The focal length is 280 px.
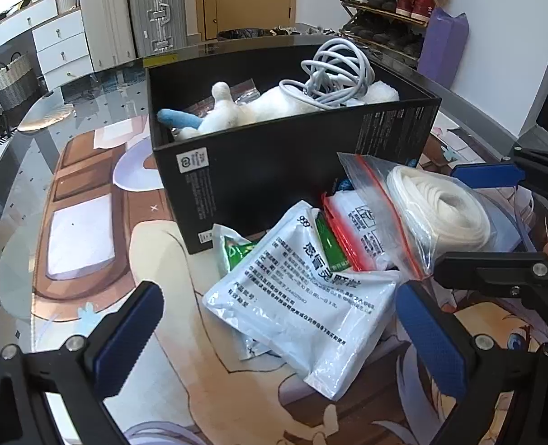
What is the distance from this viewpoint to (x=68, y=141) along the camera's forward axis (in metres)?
0.26

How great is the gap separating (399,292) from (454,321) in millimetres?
32

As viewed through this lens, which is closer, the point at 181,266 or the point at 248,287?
the point at 248,287

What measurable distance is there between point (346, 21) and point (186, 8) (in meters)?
1.26

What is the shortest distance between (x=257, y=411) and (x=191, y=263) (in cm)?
8.8

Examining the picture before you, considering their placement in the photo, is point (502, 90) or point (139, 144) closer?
point (139, 144)

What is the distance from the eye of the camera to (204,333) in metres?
0.13

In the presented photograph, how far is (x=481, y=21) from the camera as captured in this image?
0.84 meters

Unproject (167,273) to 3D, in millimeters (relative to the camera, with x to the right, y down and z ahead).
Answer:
(-60, 29, 147)

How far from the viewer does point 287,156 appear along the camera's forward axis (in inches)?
5.12

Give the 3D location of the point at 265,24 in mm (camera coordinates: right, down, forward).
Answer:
(-90, -1773, 2034)

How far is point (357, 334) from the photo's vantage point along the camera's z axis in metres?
0.11

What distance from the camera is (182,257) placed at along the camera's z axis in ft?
0.51

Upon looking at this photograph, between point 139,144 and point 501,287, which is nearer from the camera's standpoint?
point 501,287

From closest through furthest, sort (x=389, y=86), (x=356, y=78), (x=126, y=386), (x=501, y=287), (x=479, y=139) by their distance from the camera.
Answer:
(x=501, y=287) < (x=126, y=386) < (x=356, y=78) < (x=389, y=86) < (x=479, y=139)

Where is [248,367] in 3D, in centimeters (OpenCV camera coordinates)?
(-1.2, 6.8, 11.7)

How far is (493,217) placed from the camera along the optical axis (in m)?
0.18

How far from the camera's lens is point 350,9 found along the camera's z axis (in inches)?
56.59

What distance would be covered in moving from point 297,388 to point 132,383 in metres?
0.08

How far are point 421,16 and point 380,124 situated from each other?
145.2cm

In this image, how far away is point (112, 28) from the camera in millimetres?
1142

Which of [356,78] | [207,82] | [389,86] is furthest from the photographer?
[207,82]
